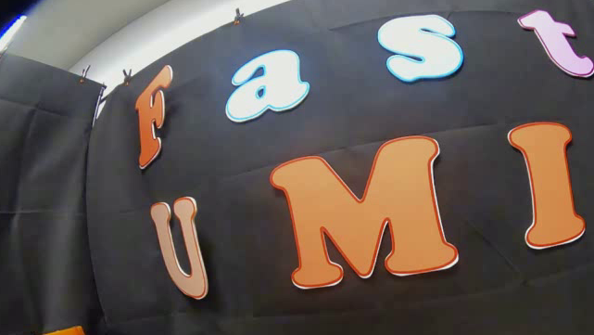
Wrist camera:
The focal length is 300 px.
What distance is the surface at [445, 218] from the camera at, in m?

Approximately 0.559 metres

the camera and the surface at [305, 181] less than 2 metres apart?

Yes

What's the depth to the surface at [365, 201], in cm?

Approximately 62.2 centimetres

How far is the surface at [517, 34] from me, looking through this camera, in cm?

Approximately 59.5 centimetres

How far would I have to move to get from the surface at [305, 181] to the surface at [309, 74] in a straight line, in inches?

Approximately 12.6 inches

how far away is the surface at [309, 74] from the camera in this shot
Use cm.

Approximately 74.7 centimetres

